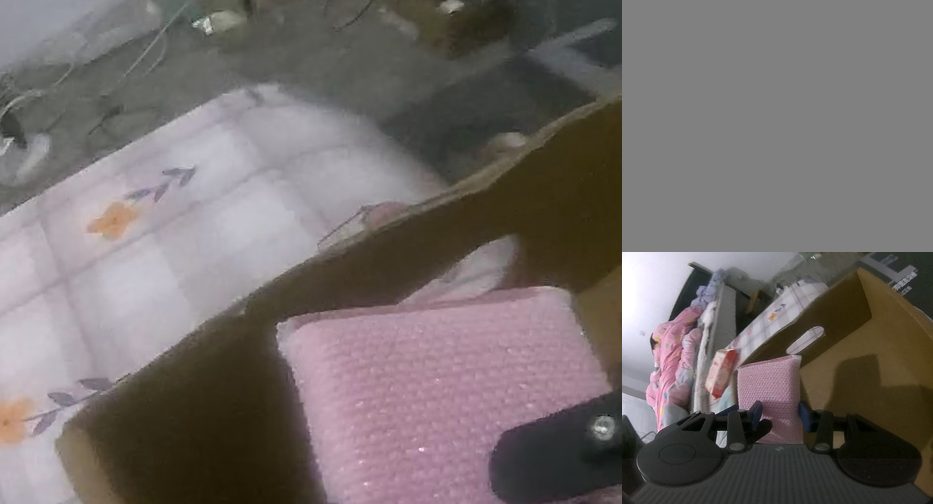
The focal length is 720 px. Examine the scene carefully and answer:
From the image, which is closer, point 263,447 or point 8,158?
point 263,447

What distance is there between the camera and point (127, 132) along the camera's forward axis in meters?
1.340

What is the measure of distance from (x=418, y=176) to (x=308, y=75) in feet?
3.217

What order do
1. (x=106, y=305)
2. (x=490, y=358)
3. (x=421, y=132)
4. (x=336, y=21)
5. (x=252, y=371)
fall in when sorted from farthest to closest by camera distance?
1. (x=336, y=21)
2. (x=421, y=132)
3. (x=106, y=305)
4. (x=252, y=371)
5. (x=490, y=358)

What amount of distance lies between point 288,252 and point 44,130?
118.5cm

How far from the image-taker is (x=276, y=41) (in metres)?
1.469

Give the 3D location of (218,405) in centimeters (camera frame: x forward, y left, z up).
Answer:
(22.4, 3.0, -4.7)

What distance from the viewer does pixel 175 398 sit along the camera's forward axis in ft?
0.688

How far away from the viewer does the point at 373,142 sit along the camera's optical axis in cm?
45.9

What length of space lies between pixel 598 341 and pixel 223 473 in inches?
6.95

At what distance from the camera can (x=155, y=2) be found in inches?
62.66

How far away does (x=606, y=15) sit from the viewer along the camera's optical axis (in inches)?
33.63

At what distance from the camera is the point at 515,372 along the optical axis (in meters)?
0.175

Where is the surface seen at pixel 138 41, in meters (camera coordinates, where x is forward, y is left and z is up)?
(1.586, 0.407, 0.485)

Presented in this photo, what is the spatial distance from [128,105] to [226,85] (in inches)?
7.98

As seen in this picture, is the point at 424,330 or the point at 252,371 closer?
the point at 424,330

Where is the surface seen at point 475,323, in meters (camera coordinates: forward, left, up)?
(0.182, -0.042, -0.018)

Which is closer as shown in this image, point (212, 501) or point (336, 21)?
point (212, 501)

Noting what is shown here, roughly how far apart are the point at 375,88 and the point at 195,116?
0.841 meters

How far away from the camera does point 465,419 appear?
163 millimetres

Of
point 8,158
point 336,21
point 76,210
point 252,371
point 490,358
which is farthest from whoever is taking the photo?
point 336,21

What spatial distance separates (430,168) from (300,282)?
0.277m

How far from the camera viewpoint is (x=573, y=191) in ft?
0.888
